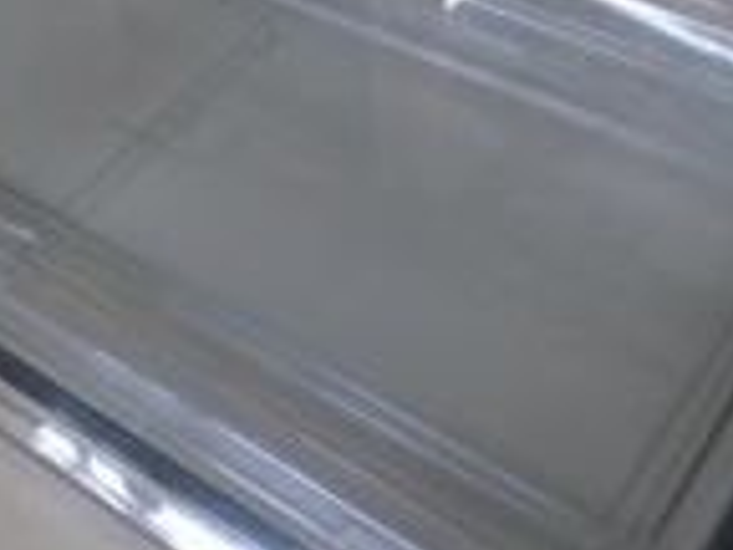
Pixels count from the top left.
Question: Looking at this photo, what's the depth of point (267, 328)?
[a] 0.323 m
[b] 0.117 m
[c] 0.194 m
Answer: c

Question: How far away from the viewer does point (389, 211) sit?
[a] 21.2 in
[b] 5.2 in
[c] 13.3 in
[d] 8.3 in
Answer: d

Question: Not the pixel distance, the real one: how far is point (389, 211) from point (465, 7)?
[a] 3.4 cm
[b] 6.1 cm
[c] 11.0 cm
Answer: b

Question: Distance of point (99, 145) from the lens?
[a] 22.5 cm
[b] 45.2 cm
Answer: a

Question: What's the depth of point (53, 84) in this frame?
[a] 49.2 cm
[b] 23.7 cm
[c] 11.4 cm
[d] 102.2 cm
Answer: b

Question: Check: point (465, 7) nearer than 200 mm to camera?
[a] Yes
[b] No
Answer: b

